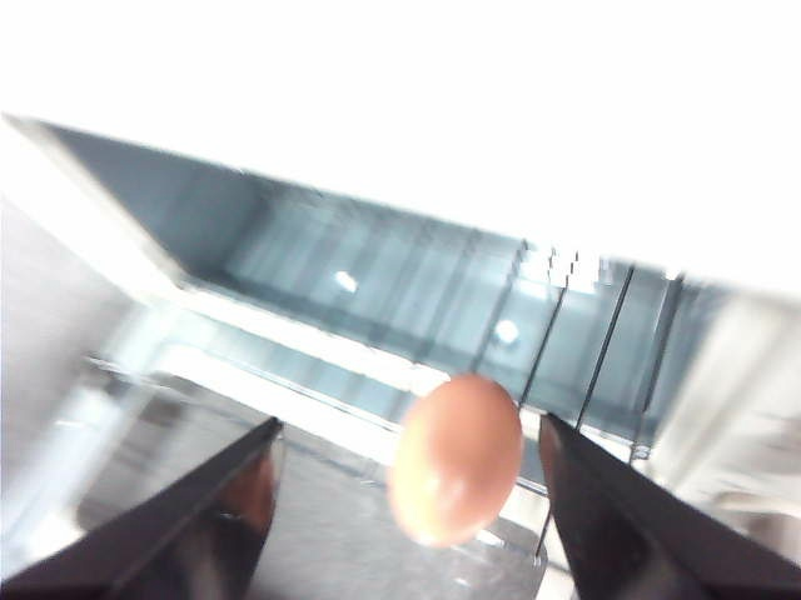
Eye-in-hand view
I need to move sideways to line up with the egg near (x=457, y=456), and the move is 0.015 meters right.
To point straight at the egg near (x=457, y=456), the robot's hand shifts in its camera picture down.
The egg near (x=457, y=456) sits 0.190 meters from the camera.
